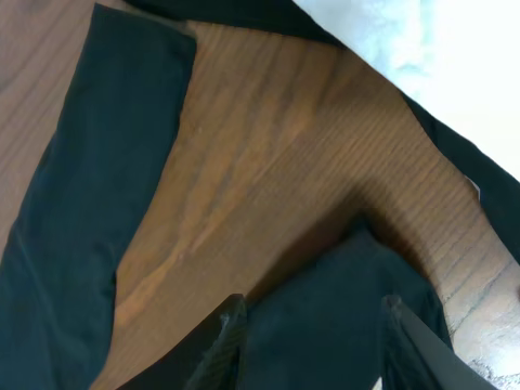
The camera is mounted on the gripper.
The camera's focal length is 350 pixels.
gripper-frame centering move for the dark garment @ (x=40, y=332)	25.4 cm left / 18.0 cm down
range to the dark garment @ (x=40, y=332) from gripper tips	35.3 cm
